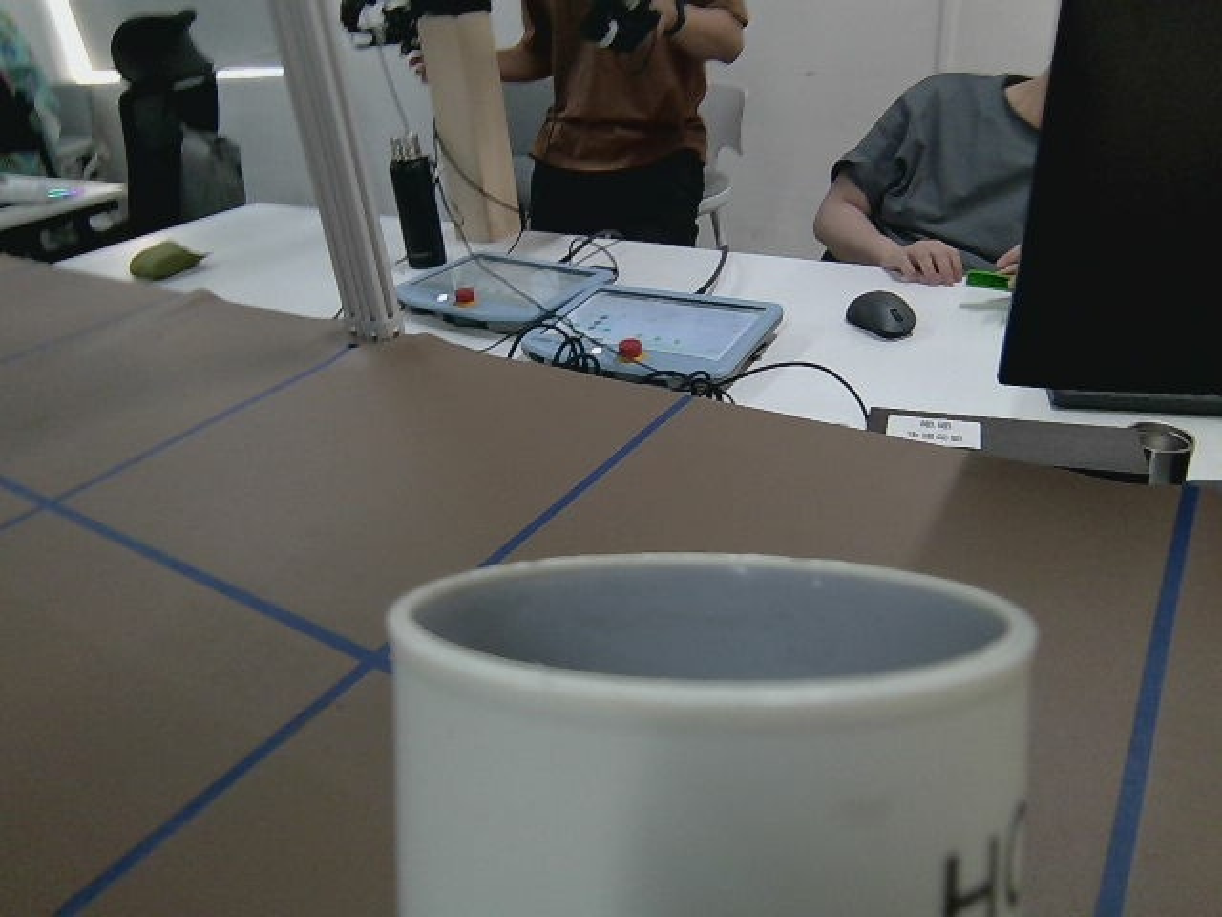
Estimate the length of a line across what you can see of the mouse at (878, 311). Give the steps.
True size ≈ 9.4 cm
Edges: (854, 299), (914, 329)
Apparent size = √((914 - 854)² + (329 - 299)²) = 67 px
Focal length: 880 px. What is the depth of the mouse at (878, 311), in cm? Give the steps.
Depth = focal length × true size / apparent size = 880 × 9.4 / 67 = 123.5 cm
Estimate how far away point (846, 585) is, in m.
0.154
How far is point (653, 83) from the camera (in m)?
1.806
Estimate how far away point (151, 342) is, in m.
1.062
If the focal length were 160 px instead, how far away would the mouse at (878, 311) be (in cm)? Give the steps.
Depth = focal length × true size / apparent size = 160 × 9.4 / 67 = 22.4 cm
